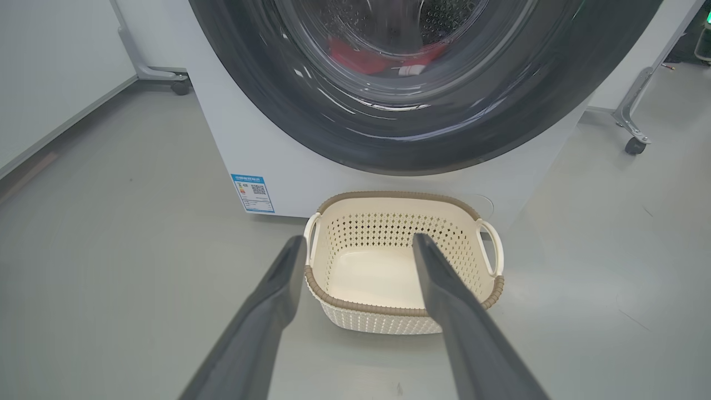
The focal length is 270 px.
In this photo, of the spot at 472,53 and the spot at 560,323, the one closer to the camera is the spot at 472,53.
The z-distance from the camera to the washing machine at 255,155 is 19.5in.
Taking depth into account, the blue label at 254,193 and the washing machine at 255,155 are 3.9in apart.
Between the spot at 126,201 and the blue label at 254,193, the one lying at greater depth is the spot at 126,201.
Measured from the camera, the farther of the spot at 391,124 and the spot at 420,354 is the spot at 420,354.
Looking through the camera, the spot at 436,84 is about 15.3in away.
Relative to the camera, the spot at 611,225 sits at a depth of 26.6in.
